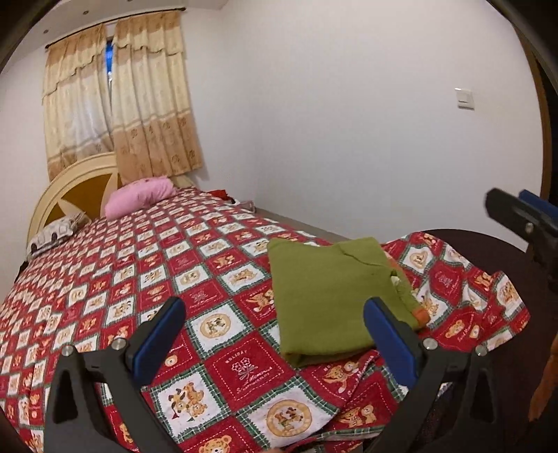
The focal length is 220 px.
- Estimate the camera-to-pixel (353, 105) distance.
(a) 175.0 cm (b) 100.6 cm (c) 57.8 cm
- b
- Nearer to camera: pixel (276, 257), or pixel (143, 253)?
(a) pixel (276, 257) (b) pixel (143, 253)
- a
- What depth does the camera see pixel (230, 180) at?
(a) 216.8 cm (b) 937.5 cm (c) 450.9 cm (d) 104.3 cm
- a
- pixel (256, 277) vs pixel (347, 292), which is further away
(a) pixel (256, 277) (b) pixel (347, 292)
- a
